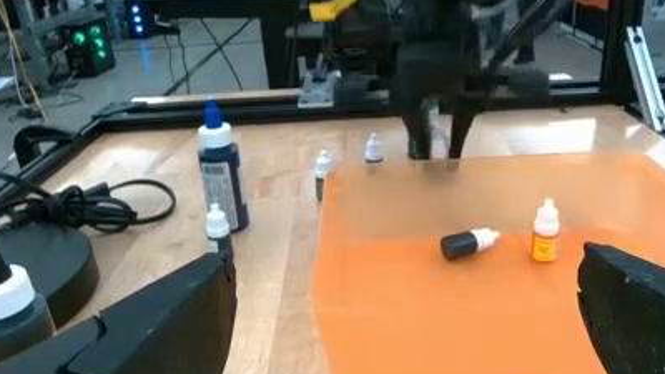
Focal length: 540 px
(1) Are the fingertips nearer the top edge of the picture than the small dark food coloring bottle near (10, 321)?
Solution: Yes
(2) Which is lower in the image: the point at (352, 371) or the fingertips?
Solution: The point at (352, 371)
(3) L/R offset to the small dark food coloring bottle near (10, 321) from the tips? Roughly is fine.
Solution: Left: 7 in
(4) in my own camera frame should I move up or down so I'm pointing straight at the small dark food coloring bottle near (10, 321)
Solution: Down
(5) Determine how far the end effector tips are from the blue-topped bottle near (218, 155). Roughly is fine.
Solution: Approx. 14 in
